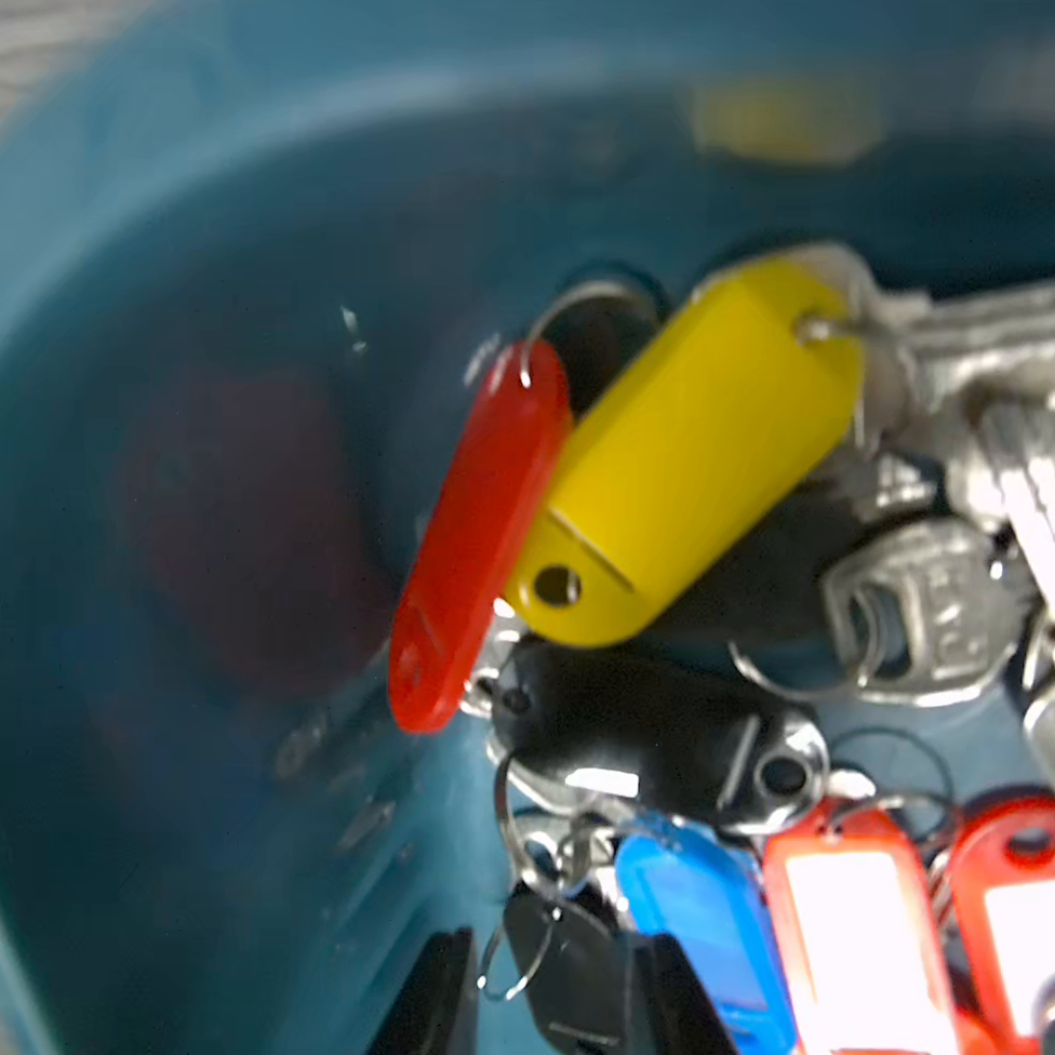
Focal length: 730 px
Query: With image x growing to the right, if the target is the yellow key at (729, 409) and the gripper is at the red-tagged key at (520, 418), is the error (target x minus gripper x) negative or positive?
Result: positive
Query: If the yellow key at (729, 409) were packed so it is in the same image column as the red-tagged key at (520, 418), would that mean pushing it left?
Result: yes
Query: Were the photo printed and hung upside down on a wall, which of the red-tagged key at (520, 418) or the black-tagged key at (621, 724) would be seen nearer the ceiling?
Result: the black-tagged key
